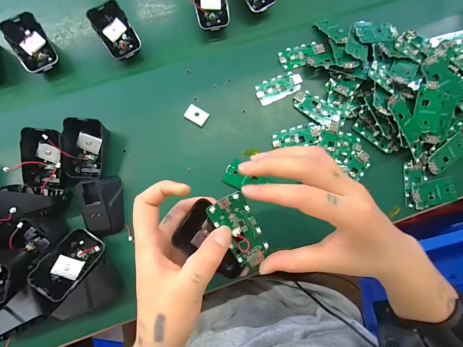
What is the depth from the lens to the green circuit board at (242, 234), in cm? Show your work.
Opposite edges: (220, 198), (259, 264)
Physical size parallel to the image plane ≈ 6.1 cm
Size in pixels = √((259 − 220)² + (264 − 198)²) = 77 px
Focal length ≈ 260 px
Depth = focal length × physical size ÷ size in pixels = 260 × 6.1 ÷ 77 = 20.6 cm
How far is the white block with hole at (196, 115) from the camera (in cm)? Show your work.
Opposite edges: (186, 109), (206, 121)
Physical size parallel to the image plane ≈ 3.0 cm
Size in pixels = √((206 − 186)² + (121 − 109)²) = 23 px
Depth = focal length × physical size ÷ size in pixels = 260 × 3.0 ÷ 23 = 33.9 cm
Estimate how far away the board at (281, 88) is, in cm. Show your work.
Opposite edges: (256, 97), (301, 77)
Physical size parallel to the image plane ≈ 6.7 cm
Size in pixels = √((301 − 256)² + (97 − 77)²) = 49 px
Depth = focal length × physical size ÷ size in pixels = 260 × 6.7 ÷ 49 = 35.6 cm
